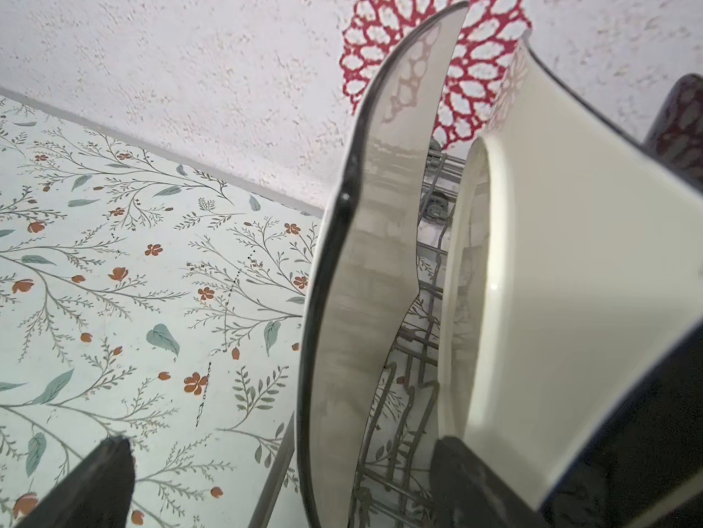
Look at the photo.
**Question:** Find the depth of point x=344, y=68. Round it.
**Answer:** 0.39 m.

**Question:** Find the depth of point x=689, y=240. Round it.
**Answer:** 0.08 m.

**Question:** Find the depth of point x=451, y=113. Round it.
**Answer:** 0.40 m.

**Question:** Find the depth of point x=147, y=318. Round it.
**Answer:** 0.28 m.

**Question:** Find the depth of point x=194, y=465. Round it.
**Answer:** 0.23 m.

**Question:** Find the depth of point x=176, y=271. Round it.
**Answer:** 0.32 m.

